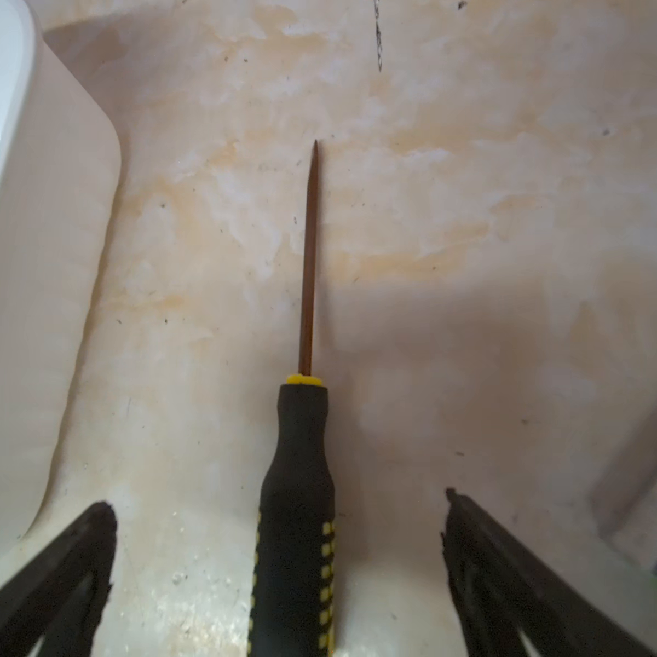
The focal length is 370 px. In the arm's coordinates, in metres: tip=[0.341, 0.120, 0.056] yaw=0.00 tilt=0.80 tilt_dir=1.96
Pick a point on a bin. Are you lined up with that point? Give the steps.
Bin: at (65, 286)
Where the gripper would land if lowered straight down: (300, 510)
Gap right in the picture ≈ -0.103 m
Gap up in the picture ≈ 0.080 m
Picture right, in the arm's axes = (cos(yaw), sin(yaw)) = (cos(0.00), sin(0.00)) = (1.000, 0.000)
Picture up, in the arm's axes = (-sin(yaw), cos(yaw)) = (0.000, 1.000)
Move = gap right × picture right + gap up × picture up = -0.103 × (1.000, 0.000) + 0.080 × (0.000, 1.000) = (-0.103, 0.080) m
New position = tip + move = (0.341, 0.120) + (-0.103, 0.080) = (0.238, 0.200) m
Length of the move = √((-0.103)² + 0.080²) = 0.130 m
Lined up (within 0.02 m)? 0.130 ≥ 0.02, so no
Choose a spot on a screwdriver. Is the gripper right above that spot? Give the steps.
Screwdriver: at (298, 444)
Where the gripper would land if lowered straight down: (300, 510)
Gap right in the picture ≈ -0.002 m
Gap up in the picture ≈ 0.018 m
Picture right, in the arm's axes = (cos(yaw), sin(yaw)) = (cos(0.00), sin(0.00)) = (1.000, 0.000)
Picture up, in the arm's axes = (-sin(yaw), cos(yaw)) = (0.000, 1.000)
Move = gap right × picture right + gap up × picture up = -0.002 × (1.000, 0.000) + 0.018 × (0.000, 1.000) = (-0.002, 0.018) m
New position = tip + move = (0.341, 0.120) + (-0.002, 0.018) = (0.339, 0.138) m
Length of the move = √((-0.002)² + 0.018²) = 0.018 m
Lined up (within 0.02 m)? 0.018 < 0.02, so yes
